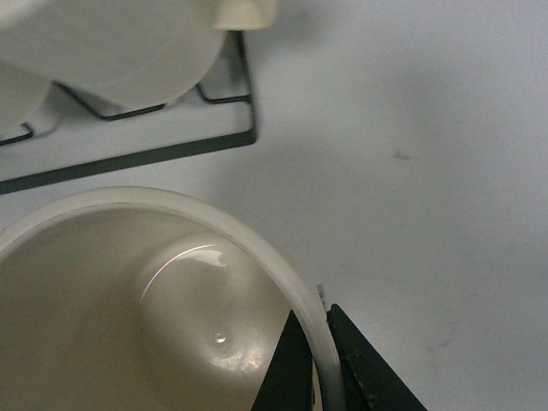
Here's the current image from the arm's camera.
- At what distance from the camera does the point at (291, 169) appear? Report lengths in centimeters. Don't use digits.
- twenty-three centimetres
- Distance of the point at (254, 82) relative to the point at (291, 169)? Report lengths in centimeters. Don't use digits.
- six centimetres
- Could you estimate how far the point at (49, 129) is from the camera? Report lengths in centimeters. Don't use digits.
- twenty-six centimetres
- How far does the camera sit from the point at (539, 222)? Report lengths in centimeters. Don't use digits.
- twenty centimetres
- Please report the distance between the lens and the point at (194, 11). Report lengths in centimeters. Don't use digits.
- fifteen centimetres
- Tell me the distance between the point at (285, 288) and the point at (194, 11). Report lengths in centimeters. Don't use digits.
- eleven centimetres
